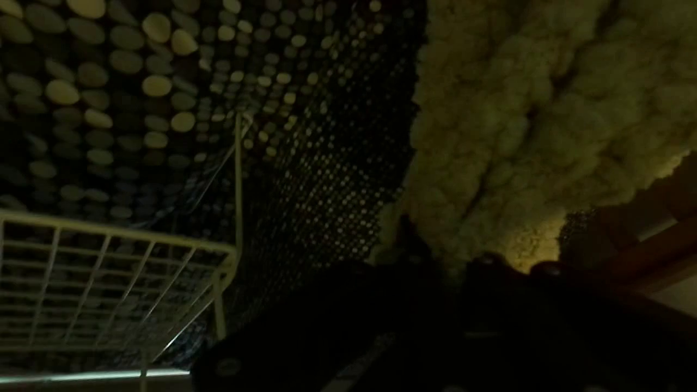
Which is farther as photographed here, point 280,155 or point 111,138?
point 280,155

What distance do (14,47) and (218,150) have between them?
17.2 cm

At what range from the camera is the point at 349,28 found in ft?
1.046

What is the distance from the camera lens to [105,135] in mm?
360

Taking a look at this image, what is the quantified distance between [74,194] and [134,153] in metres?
0.089

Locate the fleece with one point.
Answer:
(523, 109)

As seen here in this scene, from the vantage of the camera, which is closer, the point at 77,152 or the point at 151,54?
the point at 151,54

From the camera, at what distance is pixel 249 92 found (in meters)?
0.355

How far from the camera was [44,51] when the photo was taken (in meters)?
0.288

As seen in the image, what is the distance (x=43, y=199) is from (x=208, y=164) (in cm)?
16.8

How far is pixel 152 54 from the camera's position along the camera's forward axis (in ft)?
1.005

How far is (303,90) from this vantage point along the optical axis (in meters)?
0.362

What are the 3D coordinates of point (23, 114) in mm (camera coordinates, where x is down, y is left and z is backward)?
(-68, 268, -327)

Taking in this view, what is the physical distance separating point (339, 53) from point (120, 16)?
0.161 m

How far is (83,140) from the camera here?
14.11 inches

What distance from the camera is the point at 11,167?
372 mm

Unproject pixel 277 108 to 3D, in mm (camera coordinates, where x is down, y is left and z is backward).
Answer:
(-83, 69, -374)

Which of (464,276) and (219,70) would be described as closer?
(464,276)
